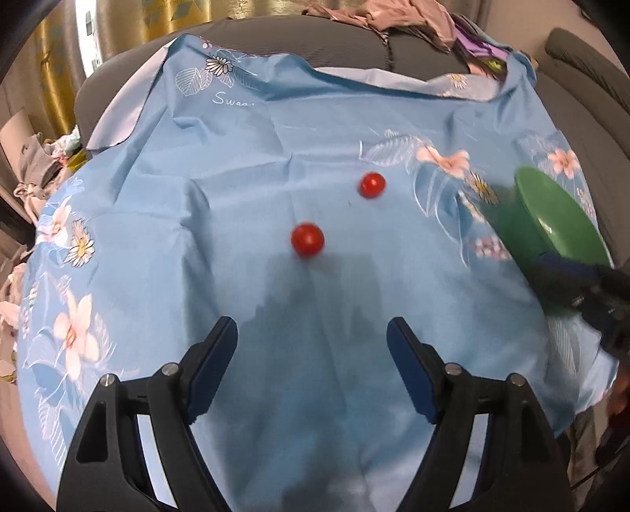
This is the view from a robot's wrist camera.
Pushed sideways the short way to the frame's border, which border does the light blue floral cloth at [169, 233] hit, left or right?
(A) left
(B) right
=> (A)
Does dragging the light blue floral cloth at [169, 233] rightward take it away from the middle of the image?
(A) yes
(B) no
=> (B)
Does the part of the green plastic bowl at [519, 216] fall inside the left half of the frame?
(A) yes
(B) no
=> (B)
